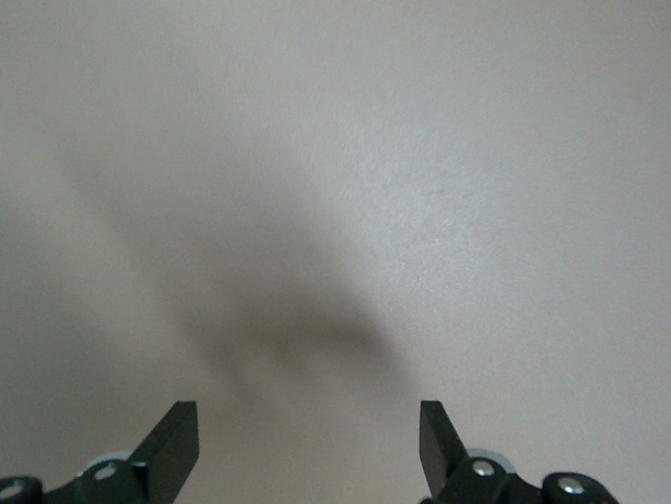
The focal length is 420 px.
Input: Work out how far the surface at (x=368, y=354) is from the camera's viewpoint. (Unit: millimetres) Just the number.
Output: 244
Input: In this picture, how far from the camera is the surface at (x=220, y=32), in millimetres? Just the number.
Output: 236
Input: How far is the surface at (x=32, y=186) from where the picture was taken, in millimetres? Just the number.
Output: 245
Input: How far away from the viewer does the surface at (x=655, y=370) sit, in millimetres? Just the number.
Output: 239
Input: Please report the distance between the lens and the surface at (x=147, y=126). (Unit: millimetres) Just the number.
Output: 241
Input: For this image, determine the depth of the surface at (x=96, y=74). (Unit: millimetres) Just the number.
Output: 240
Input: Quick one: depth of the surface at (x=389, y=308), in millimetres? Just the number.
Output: 242
